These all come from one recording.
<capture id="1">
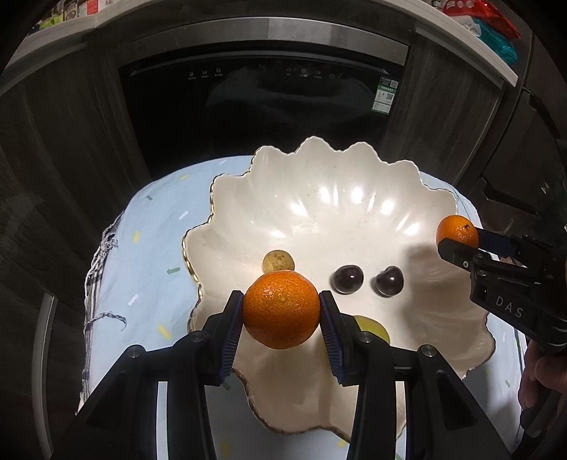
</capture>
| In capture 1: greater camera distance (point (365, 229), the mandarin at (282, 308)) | point (365, 229) |
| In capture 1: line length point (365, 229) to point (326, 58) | 0.328 meters |
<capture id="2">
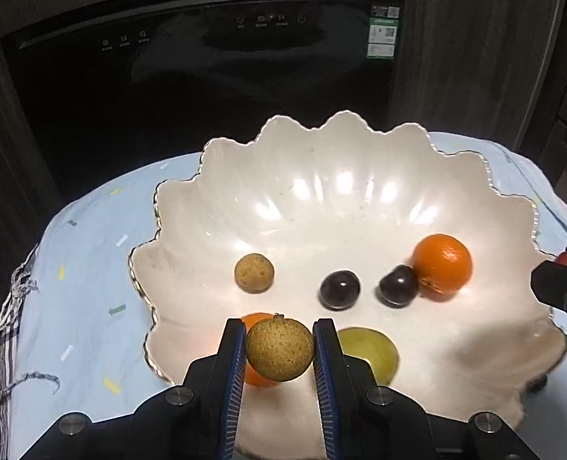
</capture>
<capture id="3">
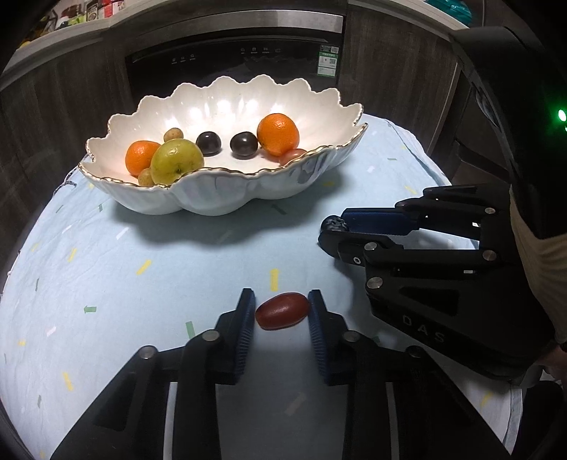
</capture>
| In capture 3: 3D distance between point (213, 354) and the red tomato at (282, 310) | 0.051 meters |
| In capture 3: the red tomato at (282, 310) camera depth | 0.111 meters |
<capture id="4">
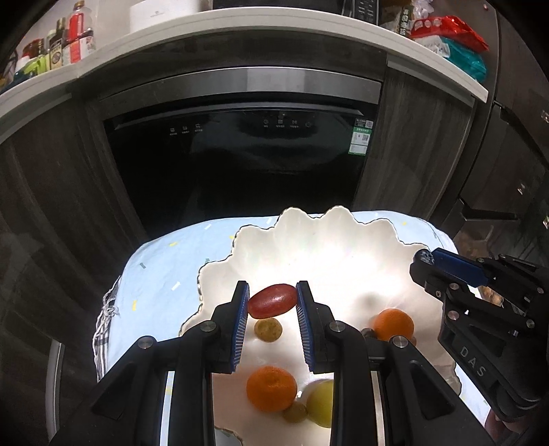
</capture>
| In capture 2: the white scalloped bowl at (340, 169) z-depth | 0.312 meters |
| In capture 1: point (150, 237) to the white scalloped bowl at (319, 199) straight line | 0.196 meters |
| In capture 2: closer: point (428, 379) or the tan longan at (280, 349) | the tan longan at (280, 349) |
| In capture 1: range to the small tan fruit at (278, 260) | 0.181 meters |
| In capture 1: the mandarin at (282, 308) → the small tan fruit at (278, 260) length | 0.085 meters |
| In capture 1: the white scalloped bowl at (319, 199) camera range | 0.237 meters |
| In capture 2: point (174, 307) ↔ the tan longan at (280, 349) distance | 0.117 meters |
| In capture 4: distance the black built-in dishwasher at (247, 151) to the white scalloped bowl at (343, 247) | 0.280 meters |
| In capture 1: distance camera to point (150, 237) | 0.215 meters |
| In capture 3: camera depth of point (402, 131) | 0.286 meters |
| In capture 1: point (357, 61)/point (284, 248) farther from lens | point (357, 61) |
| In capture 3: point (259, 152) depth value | 0.218 meters |
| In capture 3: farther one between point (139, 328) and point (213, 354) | point (139, 328) |
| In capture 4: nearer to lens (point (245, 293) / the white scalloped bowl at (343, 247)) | point (245, 293) |
